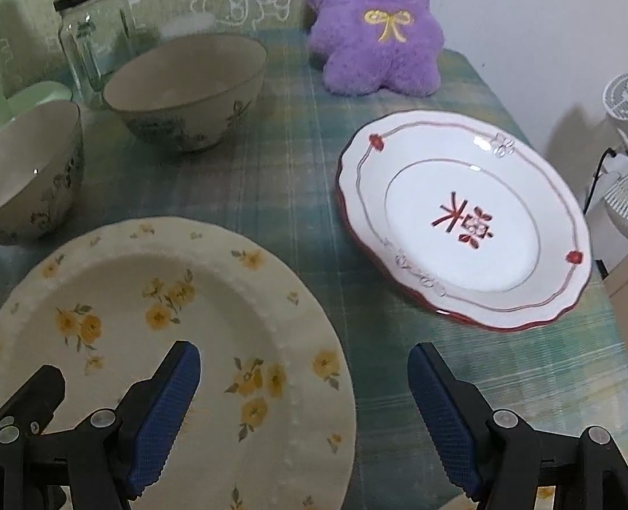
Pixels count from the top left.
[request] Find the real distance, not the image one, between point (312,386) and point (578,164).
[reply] About 78.5 centimetres
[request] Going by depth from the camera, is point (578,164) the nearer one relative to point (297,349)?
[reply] No
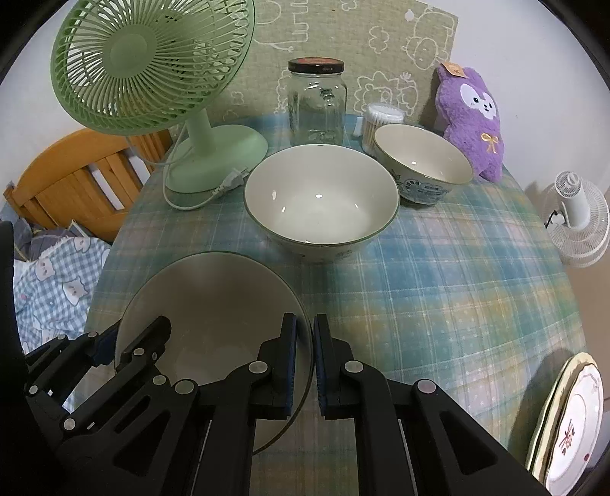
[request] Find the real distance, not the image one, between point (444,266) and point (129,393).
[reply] About 27.7 centimetres
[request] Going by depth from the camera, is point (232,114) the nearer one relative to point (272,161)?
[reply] No
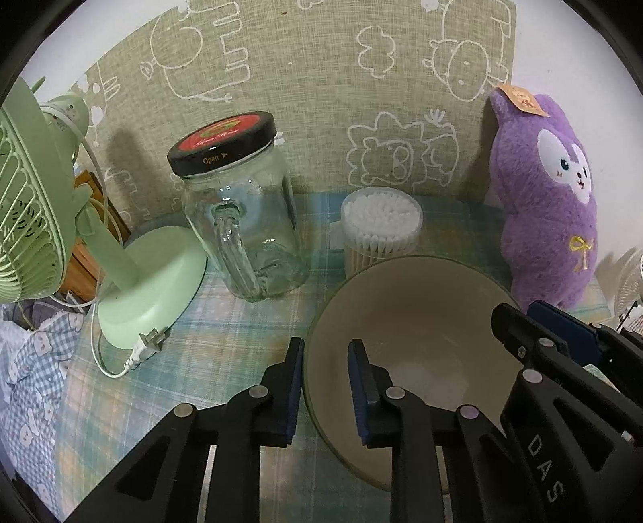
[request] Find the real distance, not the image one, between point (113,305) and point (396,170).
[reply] About 35.8 centimetres
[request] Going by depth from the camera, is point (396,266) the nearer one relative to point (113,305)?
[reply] Yes
